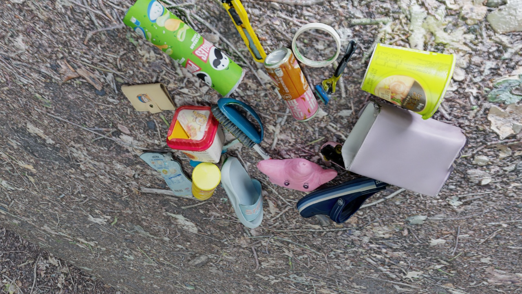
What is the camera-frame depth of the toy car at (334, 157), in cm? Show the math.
Edges: (323, 143), (345, 169)
Actual size parallel to the image plane ≈ 7.8 cm
Apparent size = √((345 - 323)² + (169 - 143)²) = 34 px
Focal length ≈ 370 px
Distance = focal length × actual size / apparent size = 370 × 7.8 / 34 = 84.9 cm
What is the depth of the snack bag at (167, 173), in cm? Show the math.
Edges: (149, 152), (191, 196)
Actual size parallel to the image plane ≈ 18.3 cm
Apparent size = √((191 - 149)² + (196 - 152)²) = 61 px
Distance = focal length × actual size / apparent size = 370 × 18.3 / 61 = 111.0 cm
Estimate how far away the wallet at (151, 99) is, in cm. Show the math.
Edges: (121, 87), (175, 108)
Actual size parallel to the image plane ≈ 14.0 cm
Apparent size = √((175 - 121)² + (108 - 87)²) = 58 px
Distance = focal length × actual size / apparent size = 370 × 14.0 / 58 = 89.3 cm
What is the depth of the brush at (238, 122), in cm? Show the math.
Edges: (219, 99), (262, 139)
Actual size parallel to the image plane ≈ 13.5 cm
Apparent size = √((262 - 219)² + (139 - 99)²) = 59 px
Distance = focal length × actual size / apparent size = 370 × 13.5 / 59 = 84.7 cm
